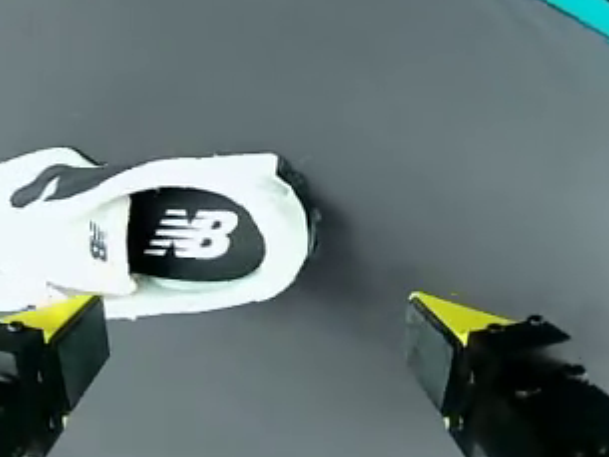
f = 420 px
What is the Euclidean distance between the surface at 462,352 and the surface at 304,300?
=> 21.7 centimeters
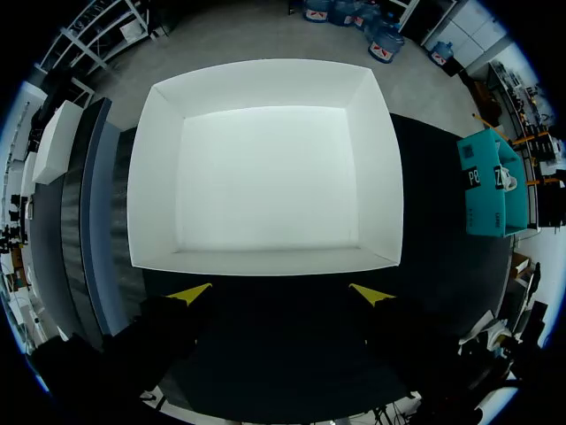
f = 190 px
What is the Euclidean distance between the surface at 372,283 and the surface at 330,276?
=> 10.2 centimeters
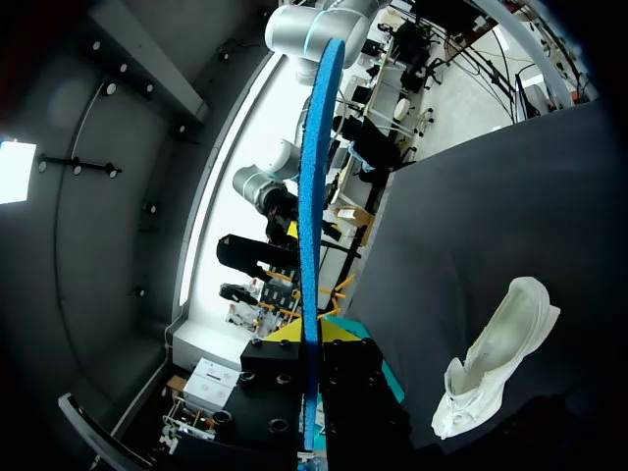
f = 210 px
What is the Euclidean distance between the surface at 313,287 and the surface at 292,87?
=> 390.6 centimeters
